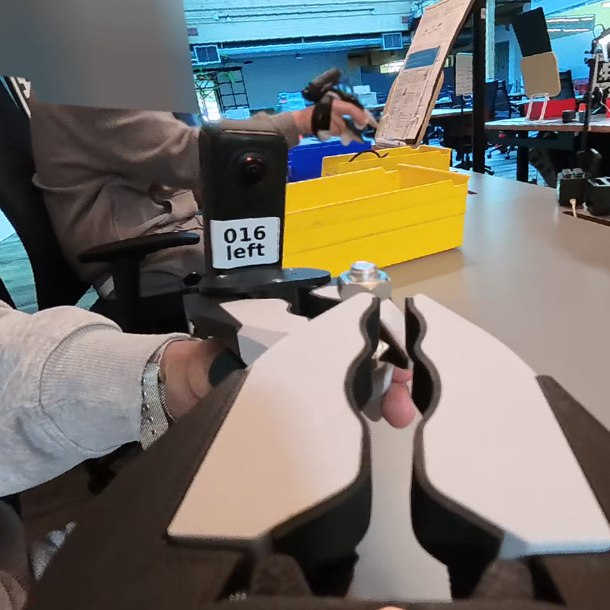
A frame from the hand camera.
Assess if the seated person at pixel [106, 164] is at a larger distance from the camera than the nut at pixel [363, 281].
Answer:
Yes.
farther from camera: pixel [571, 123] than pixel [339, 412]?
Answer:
Yes.
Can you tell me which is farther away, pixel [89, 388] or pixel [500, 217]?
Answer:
Pixel [500, 217].
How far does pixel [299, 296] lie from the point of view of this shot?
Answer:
About 9.8 in.
